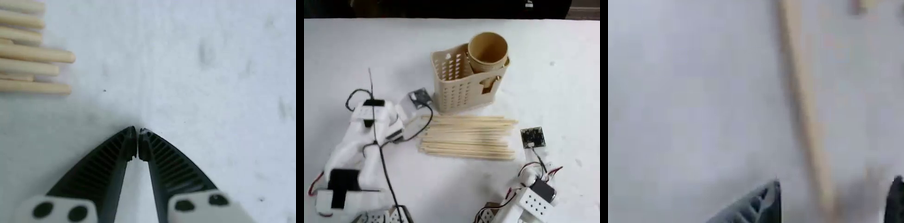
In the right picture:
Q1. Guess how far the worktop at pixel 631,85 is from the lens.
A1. 14.3 centimeters

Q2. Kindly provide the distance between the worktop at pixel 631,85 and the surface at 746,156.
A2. 4.4 centimeters

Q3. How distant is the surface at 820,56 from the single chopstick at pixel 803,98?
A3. 1.4 centimeters

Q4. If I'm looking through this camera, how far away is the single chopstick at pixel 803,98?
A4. 12.9 centimeters

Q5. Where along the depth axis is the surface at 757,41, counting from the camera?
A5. 12.8 centimeters

